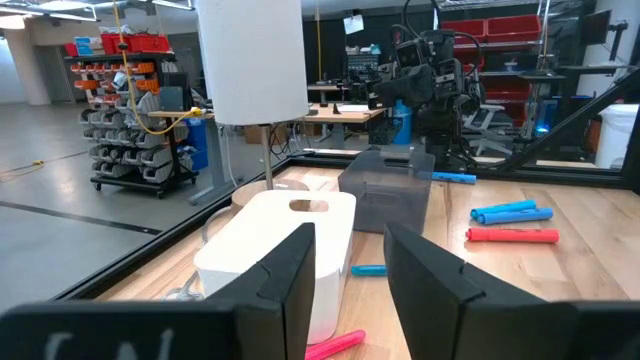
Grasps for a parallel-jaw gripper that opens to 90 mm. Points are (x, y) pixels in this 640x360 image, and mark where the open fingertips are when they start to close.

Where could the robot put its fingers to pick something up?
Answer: [[464, 228], [514, 250]]

